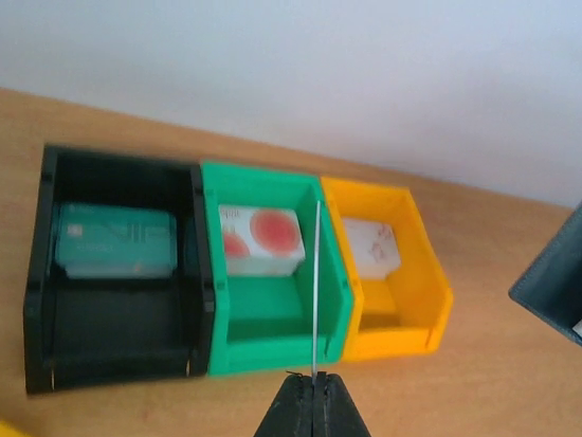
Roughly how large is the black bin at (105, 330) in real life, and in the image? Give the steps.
True size: about 17.9 cm
Edge pixels: (119, 156), (119, 382)
Apparent size = 382 - 156 = 226 px
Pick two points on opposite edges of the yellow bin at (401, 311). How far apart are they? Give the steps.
True size: about 18.2 cm
Edge pixels: (381, 185), (400, 354)
Apparent size = sqrt((400 - 381)^2 + (354 - 185)^2) = 170 px
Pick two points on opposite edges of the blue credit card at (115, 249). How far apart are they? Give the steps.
True size: about 6.2 cm
Edge pixels: (115, 206), (115, 277)
Apparent size = 277 - 206 = 71 px
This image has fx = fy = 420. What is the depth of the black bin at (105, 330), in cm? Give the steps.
Depth = focal length * true size / apparent size = 420 * 17.9 / 226 = 33.3 cm
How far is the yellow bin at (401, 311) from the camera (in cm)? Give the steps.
Depth = focal length * true size / apparent size = 420 * 18.2 / 170 = 45.0 cm
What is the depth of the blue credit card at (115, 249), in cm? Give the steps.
Depth = focal length * true size / apparent size = 420 * 6.2 / 71 = 36.7 cm
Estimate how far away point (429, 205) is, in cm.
61.1
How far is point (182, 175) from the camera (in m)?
0.364
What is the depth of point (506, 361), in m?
0.509
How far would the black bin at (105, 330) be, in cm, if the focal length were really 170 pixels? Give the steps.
Depth = focal length * true size / apparent size = 170 * 17.9 / 226 = 13.5 cm
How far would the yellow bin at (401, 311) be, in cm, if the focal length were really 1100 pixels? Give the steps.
Depth = focal length * true size / apparent size = 1100 * 18.2 / 170 = 117.8 cm
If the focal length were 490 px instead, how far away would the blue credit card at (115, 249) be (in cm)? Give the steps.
Depth = focal length * true size / apparent size = 490 * 6.2 / 71 = 42.8 cm
